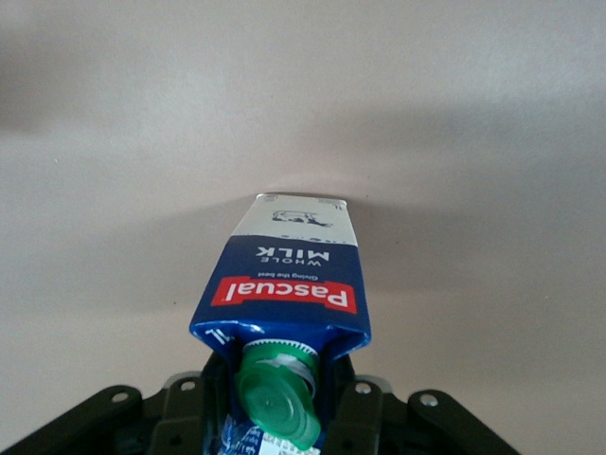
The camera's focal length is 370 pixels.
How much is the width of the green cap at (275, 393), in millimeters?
About 26 mm.
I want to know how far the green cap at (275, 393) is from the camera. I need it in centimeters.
About 12.7 cm.
